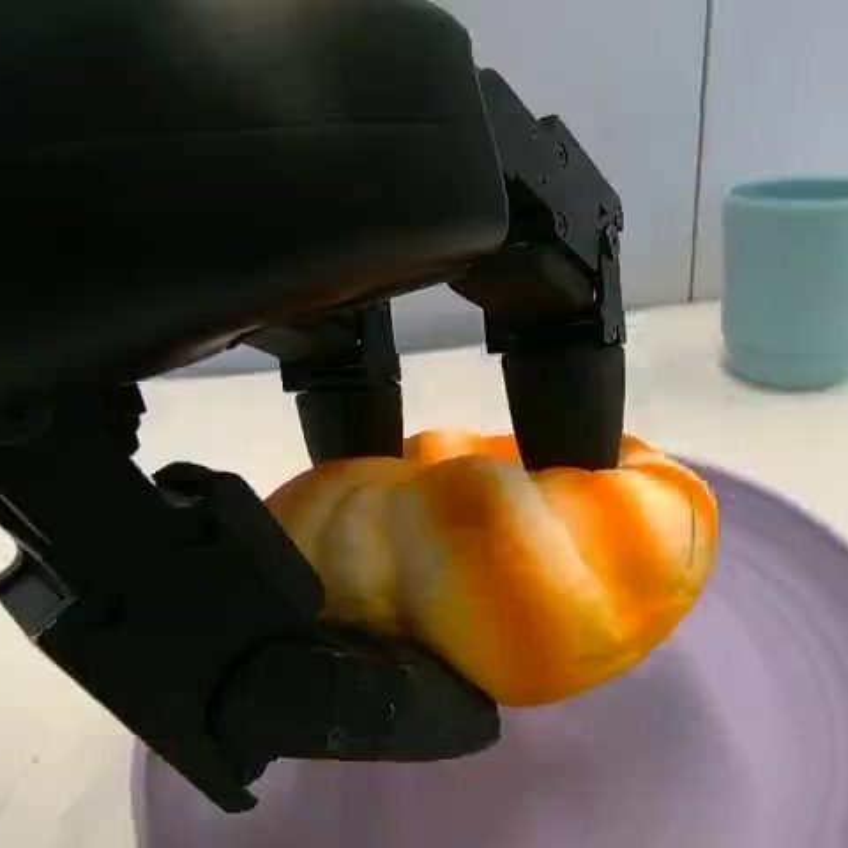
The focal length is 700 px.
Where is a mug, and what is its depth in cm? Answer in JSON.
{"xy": [810, 281], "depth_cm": 32.4}
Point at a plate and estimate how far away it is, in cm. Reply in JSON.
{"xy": [792, 709], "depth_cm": 18.3}
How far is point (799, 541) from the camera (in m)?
0.219
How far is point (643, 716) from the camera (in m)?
0.186
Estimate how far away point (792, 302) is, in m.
0.333
